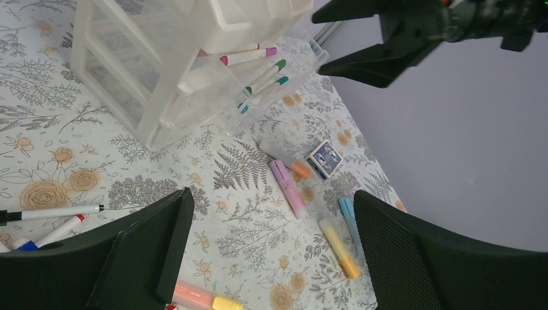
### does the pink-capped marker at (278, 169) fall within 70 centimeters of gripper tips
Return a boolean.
true

